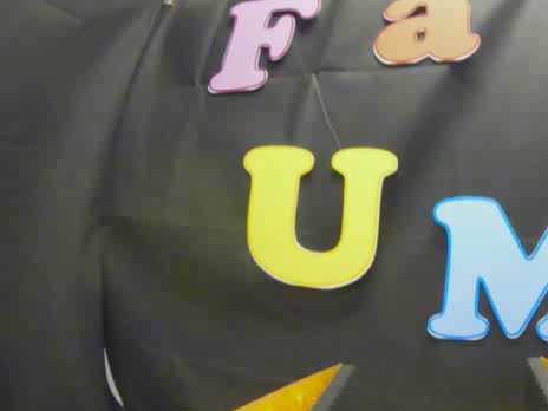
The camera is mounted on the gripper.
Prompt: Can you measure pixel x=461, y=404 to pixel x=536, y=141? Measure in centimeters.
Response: 64.8 centimeters or so.

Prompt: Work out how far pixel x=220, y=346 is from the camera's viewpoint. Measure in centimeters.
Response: The depth is 88.7 centimeters.

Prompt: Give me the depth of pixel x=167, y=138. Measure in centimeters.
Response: It's 104.7 centimeters away.

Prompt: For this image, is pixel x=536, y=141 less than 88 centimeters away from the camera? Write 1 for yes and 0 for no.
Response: 1

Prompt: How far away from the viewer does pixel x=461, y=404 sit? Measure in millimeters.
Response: Looks like 621 millimeters.

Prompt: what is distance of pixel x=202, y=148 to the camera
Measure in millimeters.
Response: Roughly 984 millimeters.

